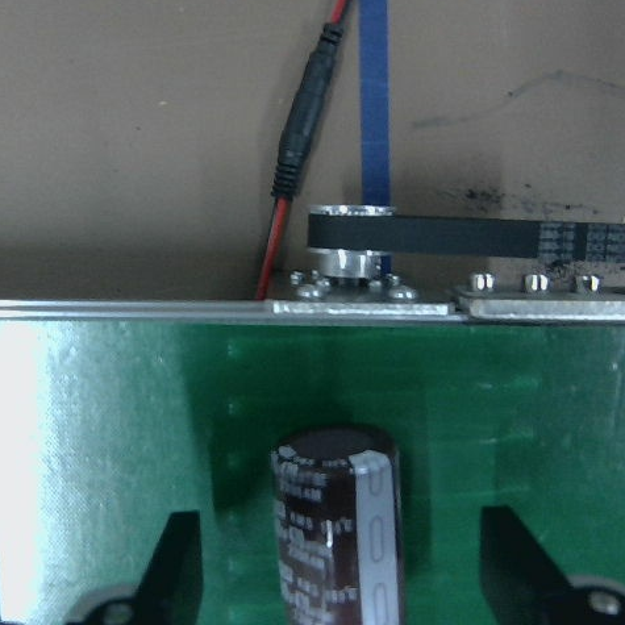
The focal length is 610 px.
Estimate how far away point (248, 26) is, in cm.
20.7
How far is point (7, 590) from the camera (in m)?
0.166
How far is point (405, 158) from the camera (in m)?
0.216
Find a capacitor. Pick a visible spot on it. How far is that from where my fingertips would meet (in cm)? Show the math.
Where the fingertips would meet: pixel (338, 533), depth ≈ 16.0 cm
Capacitor: pixel (337, 490), depth ≈ 14.4 cm
Forward = object depth − fingertip depth = 14.4 − 16.0 = -1.6 cm
Right of the fingertips ≈ -0.1 cm
Down from the fingertips ≈ -1.6 cm
Total distance = √(forward² + right² + down²) = √((-1.6)² + (-0.1)² + (-1.6)²) = 2.3 cm
